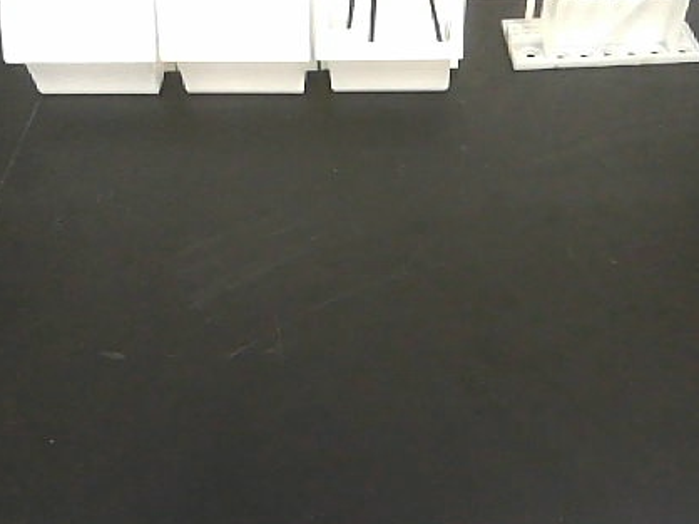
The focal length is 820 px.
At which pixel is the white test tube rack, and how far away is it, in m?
(582, 9), 0.933 m
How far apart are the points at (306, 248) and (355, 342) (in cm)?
12.6
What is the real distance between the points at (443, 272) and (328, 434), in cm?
19.9
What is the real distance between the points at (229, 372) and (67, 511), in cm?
15.7
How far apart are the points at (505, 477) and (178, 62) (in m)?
0.579
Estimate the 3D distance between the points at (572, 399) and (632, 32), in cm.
52.7
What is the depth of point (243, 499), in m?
0.584
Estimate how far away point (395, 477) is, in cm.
59.5
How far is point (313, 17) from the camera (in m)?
0.857
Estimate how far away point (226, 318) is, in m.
0.694
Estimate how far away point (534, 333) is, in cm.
68.3
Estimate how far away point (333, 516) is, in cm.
57.6
